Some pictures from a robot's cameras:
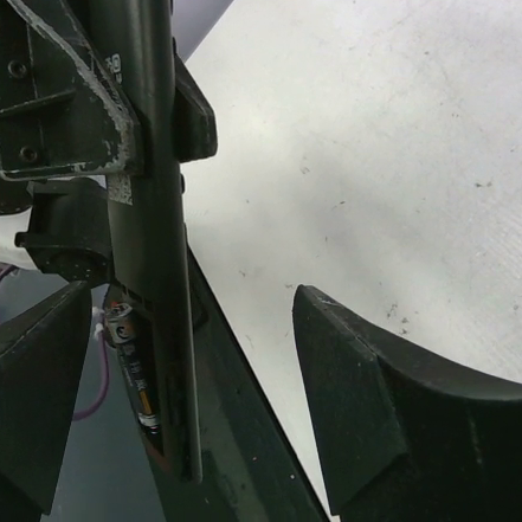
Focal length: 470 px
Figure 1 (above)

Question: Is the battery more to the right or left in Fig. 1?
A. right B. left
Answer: B.

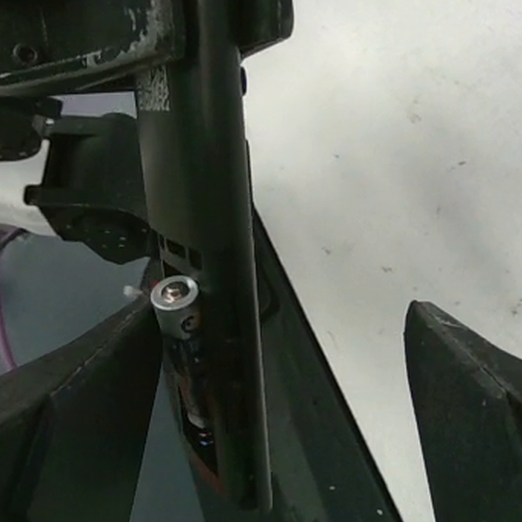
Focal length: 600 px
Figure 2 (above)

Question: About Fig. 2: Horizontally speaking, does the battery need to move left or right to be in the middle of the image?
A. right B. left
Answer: A.

